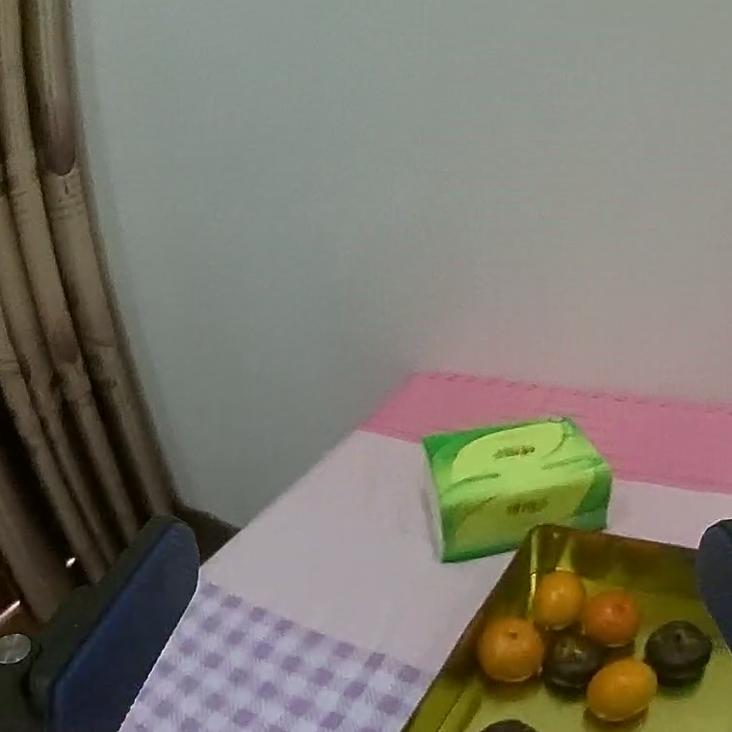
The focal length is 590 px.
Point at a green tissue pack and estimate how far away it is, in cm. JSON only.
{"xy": [515, 485], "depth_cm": 42.5}
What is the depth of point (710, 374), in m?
0.592
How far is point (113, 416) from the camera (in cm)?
104.5
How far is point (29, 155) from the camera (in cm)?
81.1
